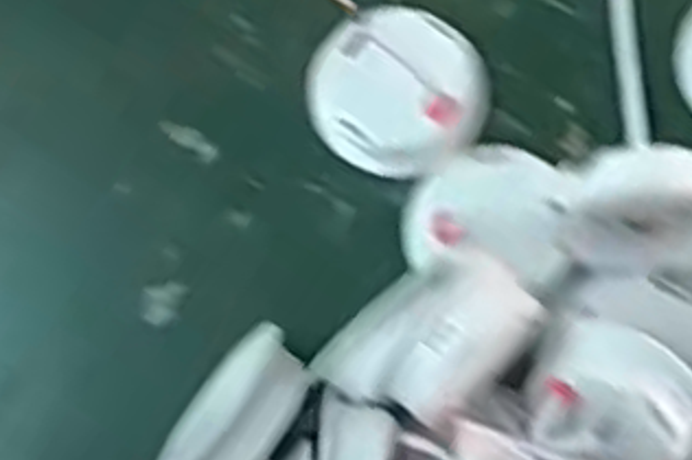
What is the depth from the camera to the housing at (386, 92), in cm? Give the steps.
Edges: (305, 92), (488, 92)
Real span across the line of sight ≈ 7.7 cm
Span in pixels = 488 - 305 = 183 px
Focal length ≈ 1270 px
Distance = focal length * real span / span in pixels = 1270 * 7.7 / 183 = 53.4 cm
